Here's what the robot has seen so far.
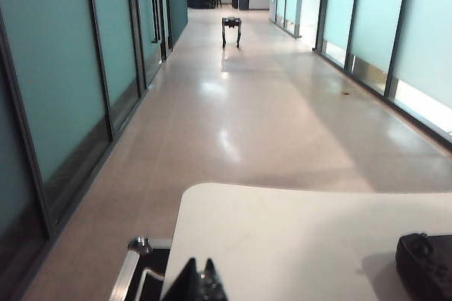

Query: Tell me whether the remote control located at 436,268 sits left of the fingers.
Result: Nope
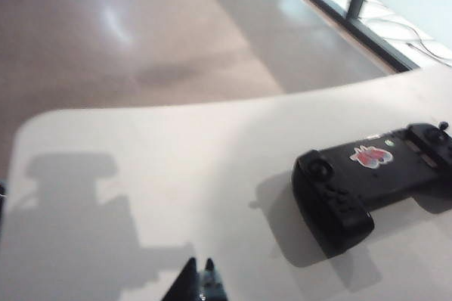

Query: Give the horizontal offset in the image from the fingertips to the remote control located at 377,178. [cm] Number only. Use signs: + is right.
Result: +16.7
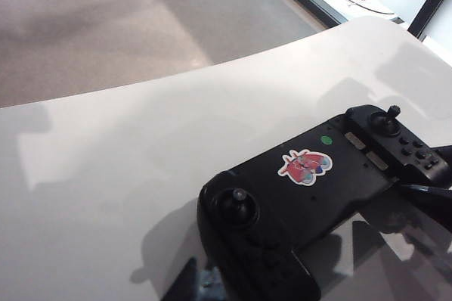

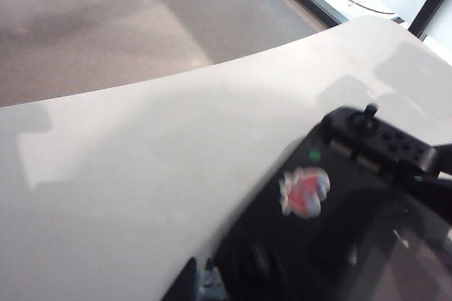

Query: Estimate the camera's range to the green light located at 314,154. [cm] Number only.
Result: 30.0
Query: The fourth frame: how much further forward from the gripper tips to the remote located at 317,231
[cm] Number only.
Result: 12.5
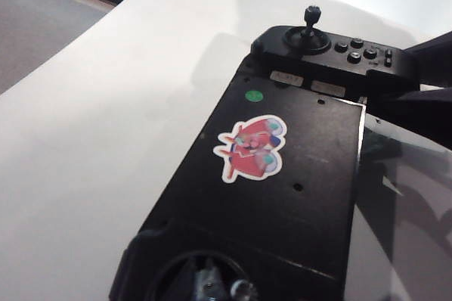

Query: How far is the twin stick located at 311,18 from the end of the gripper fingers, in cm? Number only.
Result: 17.3
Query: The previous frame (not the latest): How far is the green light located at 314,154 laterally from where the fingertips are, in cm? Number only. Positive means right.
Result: +7.9
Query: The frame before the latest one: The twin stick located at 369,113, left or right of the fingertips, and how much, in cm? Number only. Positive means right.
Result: +13.6
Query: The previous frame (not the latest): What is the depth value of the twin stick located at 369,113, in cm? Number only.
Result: 32.3
